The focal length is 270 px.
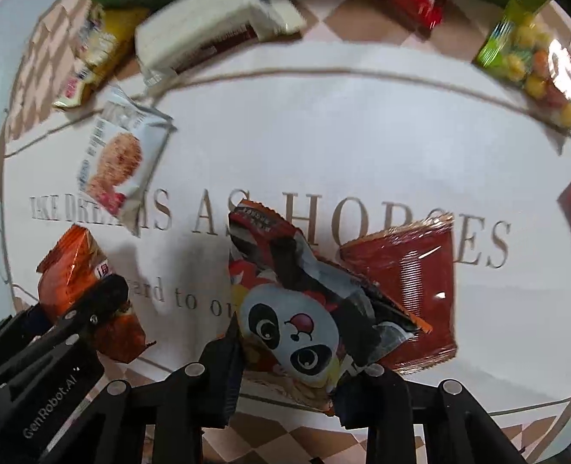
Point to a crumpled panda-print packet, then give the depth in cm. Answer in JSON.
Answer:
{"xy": [294, 325], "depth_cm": 7.9}

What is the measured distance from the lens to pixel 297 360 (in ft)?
0.266

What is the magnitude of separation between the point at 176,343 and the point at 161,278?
5.9cm

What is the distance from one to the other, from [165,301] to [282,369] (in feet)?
0.468

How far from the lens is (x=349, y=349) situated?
74 mm

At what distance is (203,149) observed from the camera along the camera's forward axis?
0.537 feet

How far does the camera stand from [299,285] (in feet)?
0.255

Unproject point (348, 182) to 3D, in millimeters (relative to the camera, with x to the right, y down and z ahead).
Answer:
(35, -29, 146)

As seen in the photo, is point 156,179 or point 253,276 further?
point 156,179

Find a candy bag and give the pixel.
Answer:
[539,67]

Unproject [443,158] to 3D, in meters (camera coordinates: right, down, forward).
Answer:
(0.093, -0.045, 0.132)

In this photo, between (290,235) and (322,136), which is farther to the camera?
(322,136)

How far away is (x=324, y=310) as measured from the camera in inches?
2.94

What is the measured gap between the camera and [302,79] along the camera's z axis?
5.73 inches

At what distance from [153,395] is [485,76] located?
0.243m

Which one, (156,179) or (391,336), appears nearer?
(391,336)

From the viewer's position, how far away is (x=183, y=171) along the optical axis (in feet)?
0.557

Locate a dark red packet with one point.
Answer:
[410, 290]

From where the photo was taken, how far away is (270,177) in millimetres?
155

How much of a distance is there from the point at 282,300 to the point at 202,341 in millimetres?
142
